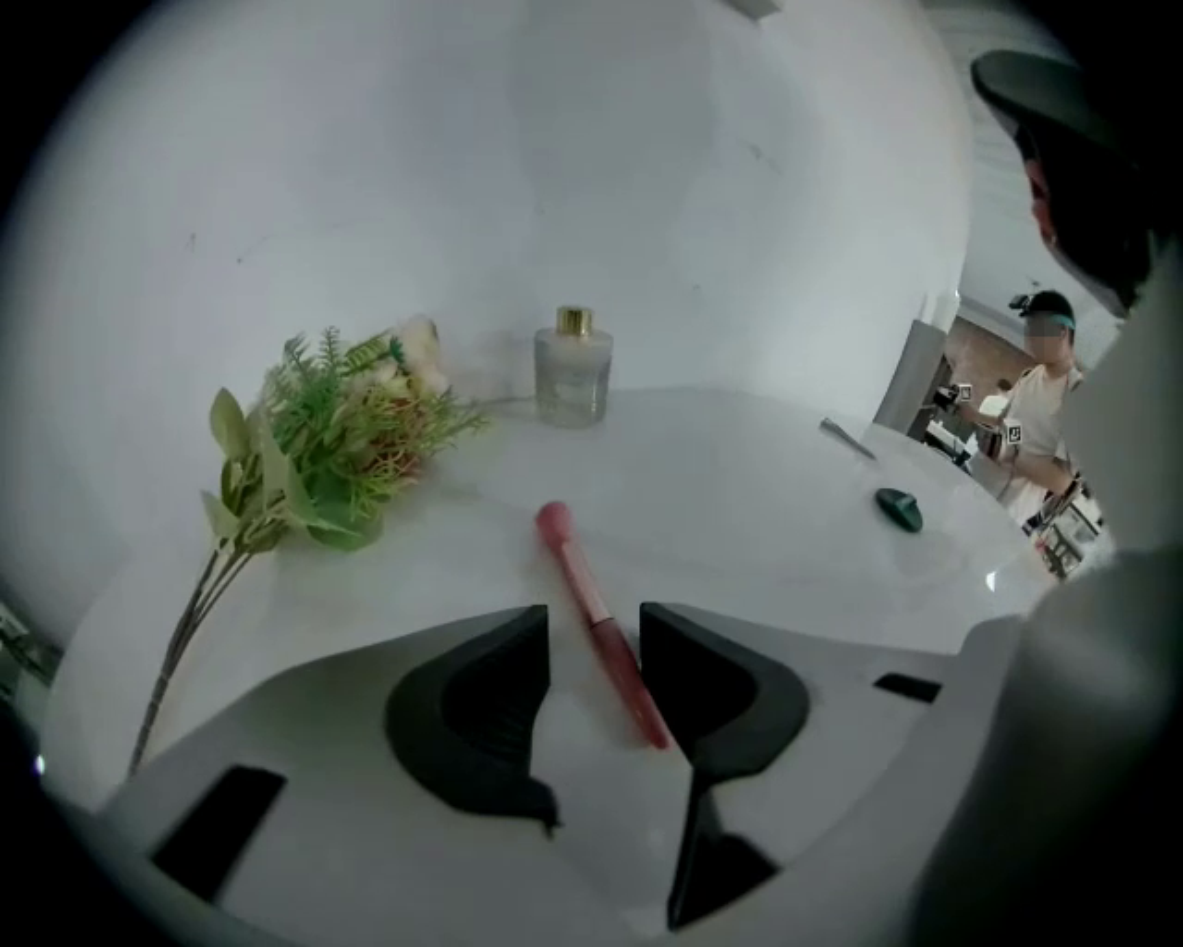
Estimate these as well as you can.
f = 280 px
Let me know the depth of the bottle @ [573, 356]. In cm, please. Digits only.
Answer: 20.7
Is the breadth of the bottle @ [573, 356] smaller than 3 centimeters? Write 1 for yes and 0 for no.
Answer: 0
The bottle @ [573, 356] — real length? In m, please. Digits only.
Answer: 0.096
